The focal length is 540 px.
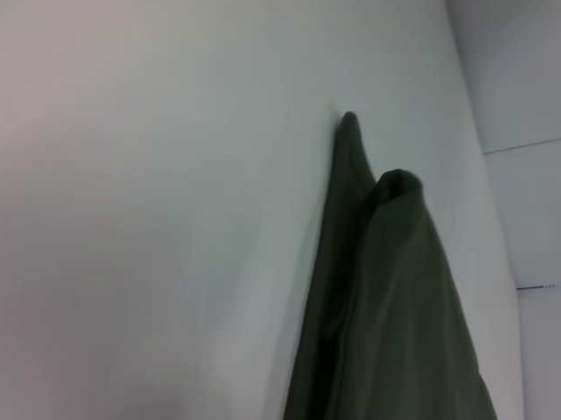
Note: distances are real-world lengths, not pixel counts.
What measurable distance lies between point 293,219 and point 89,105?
126 millimetres

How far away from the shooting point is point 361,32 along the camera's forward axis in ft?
1.349

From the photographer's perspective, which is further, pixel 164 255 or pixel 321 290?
pixel 321 290

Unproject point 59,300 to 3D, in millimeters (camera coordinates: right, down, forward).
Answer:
(-53, 22, 130)

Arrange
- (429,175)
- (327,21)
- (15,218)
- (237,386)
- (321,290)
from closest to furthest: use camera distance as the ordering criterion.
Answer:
(15,218), (237,386), (321,290), (327,21), (429,175)

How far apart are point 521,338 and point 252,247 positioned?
1.064 m

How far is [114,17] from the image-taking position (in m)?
0.164

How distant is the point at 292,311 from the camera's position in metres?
0.238

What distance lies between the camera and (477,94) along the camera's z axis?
3.062ft

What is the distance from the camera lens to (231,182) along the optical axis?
0.687 feet

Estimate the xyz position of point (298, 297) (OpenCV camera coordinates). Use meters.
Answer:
(0.008, 0.040, 0.245)

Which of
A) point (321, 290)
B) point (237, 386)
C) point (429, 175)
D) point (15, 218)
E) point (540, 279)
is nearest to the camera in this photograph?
point (15, 218)

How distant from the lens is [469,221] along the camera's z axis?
74.6 centimetres

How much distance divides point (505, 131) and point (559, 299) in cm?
41.5

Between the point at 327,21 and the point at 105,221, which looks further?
the point at 327,21

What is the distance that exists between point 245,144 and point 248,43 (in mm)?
50

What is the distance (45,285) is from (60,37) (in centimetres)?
6.6

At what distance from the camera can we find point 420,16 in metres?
0.644

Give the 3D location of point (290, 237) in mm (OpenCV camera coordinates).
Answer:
(4, 12, 248)

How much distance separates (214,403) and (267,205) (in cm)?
8.8

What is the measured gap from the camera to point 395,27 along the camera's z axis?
0.518 m

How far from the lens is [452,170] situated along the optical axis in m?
0.688
